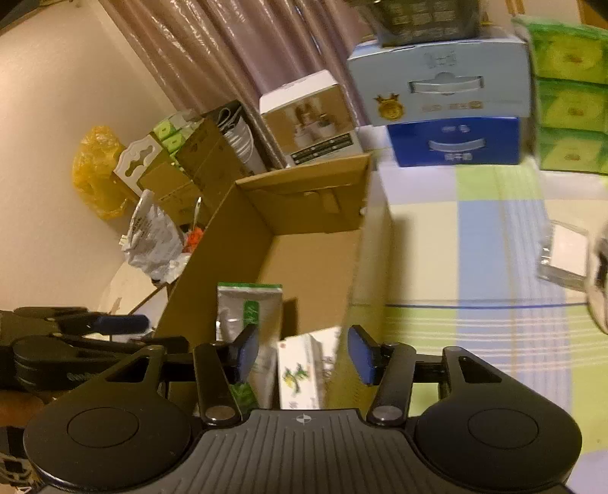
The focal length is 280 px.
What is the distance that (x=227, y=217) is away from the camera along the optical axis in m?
0.40

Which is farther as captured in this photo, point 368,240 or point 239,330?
point 239,330

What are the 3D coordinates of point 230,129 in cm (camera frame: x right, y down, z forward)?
(-37.8, -68.4, 130.9)

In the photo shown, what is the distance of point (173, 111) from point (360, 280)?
1.93m

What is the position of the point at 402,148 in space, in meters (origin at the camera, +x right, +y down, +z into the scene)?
(0.173, -0.199, 0.446)

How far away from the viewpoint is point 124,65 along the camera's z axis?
121.7cm

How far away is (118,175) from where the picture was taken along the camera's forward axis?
3.575 ft

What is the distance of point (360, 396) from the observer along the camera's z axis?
0.769 feet

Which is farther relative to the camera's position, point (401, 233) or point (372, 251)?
point (401, 233)

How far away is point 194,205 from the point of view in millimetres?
1108

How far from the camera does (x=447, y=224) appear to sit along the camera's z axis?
0.37 m

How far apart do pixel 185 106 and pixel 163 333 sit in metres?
1.79

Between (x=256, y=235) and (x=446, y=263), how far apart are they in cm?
29.2

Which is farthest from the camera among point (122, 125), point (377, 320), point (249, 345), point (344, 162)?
point (122, 125)

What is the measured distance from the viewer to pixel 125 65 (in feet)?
4.01

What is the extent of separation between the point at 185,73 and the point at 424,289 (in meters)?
1.82

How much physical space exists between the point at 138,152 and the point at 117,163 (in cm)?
13.6

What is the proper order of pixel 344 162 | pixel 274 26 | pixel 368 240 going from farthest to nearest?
pixel 274 26 > pixel 344 162 > pixel 368 240

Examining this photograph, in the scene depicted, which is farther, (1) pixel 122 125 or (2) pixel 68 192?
(1) pixel 122 125

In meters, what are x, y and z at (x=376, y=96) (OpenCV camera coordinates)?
(0.112, -0.258, 0.378)

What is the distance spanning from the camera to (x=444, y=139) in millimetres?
397

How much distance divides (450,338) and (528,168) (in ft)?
1.10

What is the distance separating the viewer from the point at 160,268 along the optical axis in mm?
1025
